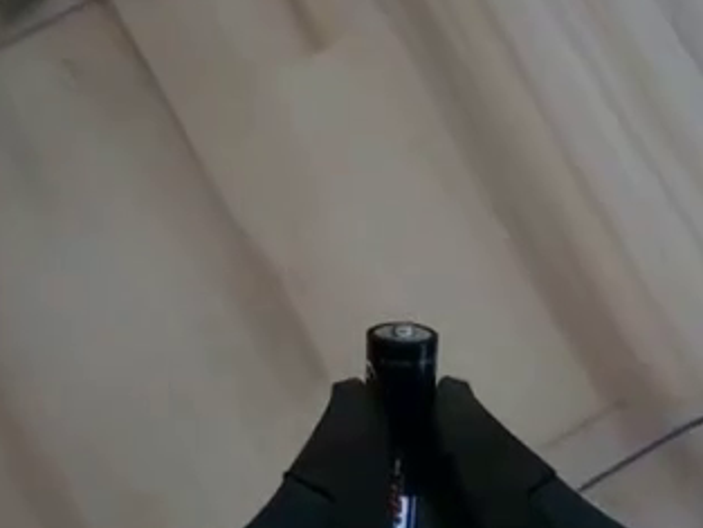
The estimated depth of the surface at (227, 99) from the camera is 345 mm.
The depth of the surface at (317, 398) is 335 mm.
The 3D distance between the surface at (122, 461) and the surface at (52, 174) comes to 132 mm.
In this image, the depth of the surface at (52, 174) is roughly 323 mm.
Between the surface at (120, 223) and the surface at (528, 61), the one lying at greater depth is the surface at (528, 61).
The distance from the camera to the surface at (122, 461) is 313 mm.
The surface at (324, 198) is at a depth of 348 mm.
